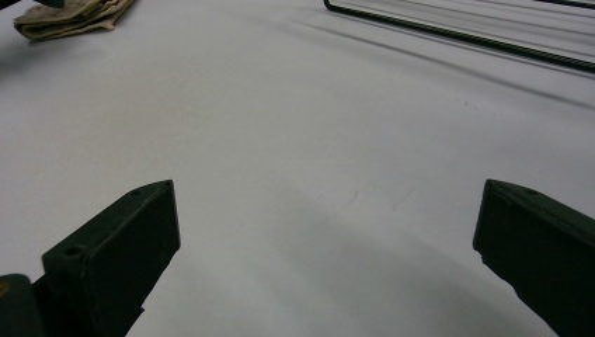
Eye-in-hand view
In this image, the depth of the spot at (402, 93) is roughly 18.1 centimeters.
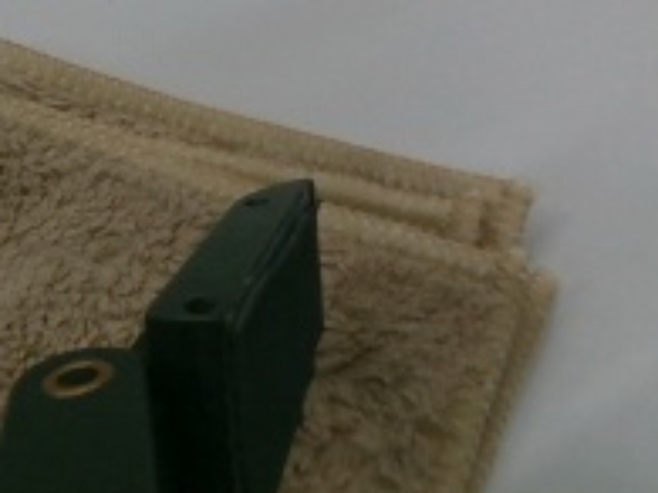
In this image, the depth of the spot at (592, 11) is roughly 17.3 centimeters.
